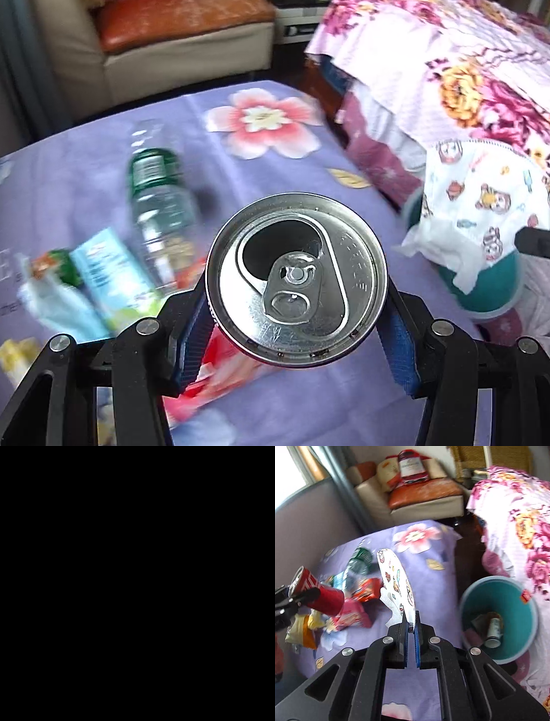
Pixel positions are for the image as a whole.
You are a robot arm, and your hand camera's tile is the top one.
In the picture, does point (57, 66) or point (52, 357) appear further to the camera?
point (57, 66)

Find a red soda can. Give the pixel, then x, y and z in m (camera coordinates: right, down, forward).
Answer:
[296,274], at (0.006, 0.015, 0.088)

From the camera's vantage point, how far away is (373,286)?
0.087 m

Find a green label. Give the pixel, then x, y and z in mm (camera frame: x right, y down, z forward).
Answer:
[155, 169], at (-107, -45, 257)

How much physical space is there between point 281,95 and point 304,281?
41.1 centimetres

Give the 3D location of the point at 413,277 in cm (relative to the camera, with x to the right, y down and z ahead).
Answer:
(14.0, 5.9, 29.3)

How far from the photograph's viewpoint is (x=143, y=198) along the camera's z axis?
24.1cm

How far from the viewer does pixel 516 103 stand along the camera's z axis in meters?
0.397

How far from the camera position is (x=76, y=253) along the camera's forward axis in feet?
0.780

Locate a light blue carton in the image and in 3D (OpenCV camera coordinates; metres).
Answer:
[110, 272], at (-0.141, 0.045, 0.237)

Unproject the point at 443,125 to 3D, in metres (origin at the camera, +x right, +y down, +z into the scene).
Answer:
(0.325, -0.184, 0.513)

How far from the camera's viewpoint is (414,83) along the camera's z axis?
1.709 feet

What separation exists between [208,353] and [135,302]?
3.09 inches

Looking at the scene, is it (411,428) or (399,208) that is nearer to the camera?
(411,428)

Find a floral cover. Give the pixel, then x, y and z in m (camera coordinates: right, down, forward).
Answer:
(503, 90), at (0.422, -0.234, 0.417)

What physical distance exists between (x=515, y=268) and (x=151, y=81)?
1.139m

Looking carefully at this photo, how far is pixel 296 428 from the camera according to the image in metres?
0.212

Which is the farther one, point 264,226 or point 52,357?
point 264,226

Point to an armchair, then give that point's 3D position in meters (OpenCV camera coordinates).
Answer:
[161,31], at (-0.383, -0.609, 0.811)

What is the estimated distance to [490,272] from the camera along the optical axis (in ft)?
1.474

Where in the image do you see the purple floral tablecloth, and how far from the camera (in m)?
[251, 418], 0.216 m

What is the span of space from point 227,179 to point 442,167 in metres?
0.232

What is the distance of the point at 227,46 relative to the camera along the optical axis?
96.4cm
